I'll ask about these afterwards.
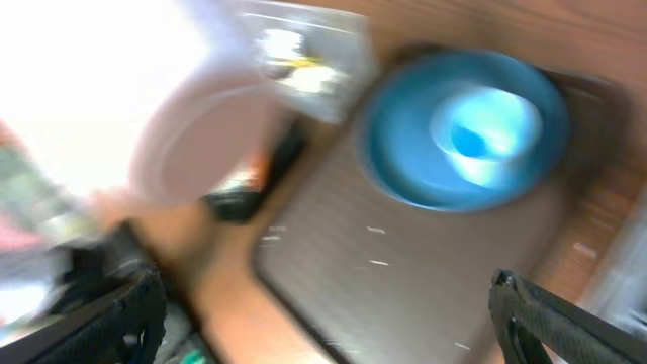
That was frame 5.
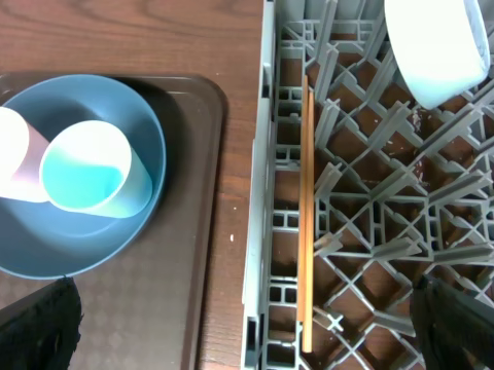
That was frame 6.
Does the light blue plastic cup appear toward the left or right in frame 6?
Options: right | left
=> left
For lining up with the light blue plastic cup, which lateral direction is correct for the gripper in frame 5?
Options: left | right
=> right
